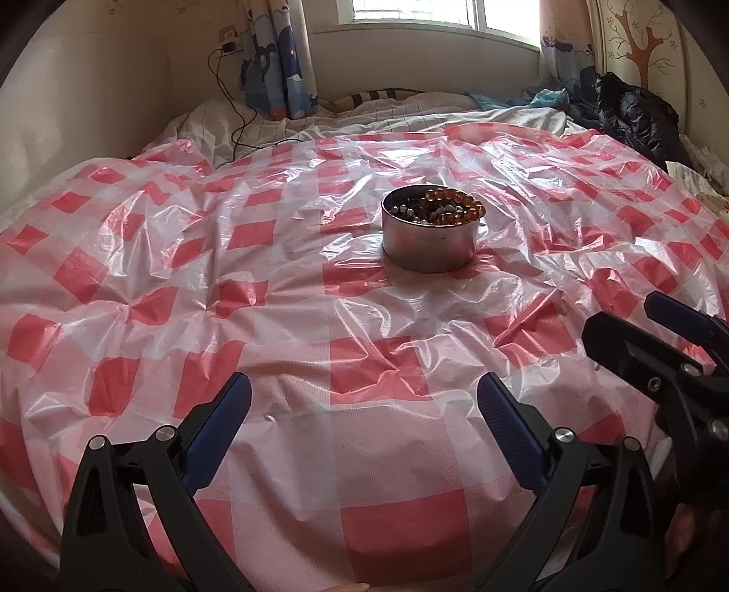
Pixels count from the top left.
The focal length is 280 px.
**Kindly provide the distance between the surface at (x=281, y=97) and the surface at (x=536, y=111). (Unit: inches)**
That's roughly 36.2 inches.

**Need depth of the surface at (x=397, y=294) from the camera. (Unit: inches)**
Maybe 8.8 inches.

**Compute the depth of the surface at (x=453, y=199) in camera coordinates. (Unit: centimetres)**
About 26.1 centimetres from the camera.

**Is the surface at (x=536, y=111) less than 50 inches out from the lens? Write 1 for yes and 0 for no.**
1

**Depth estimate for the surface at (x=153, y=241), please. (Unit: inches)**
I'd say 11.3 inches.

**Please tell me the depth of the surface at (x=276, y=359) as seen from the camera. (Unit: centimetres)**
16.4 centimetres from the camera.

